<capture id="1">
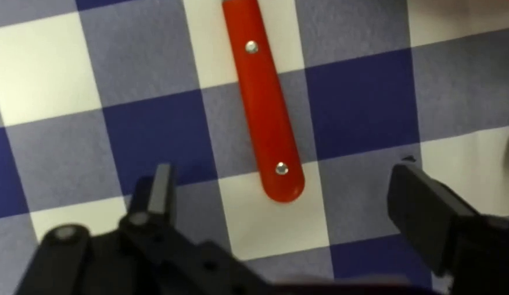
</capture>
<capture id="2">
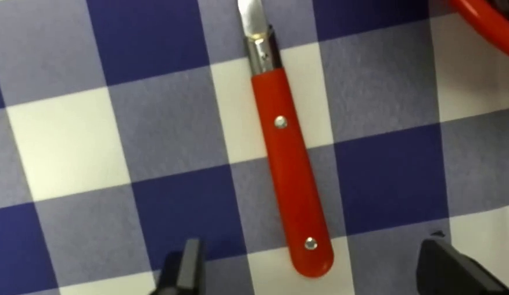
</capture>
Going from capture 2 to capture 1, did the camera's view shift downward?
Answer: yes
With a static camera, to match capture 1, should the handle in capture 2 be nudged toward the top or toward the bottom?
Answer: toward the top
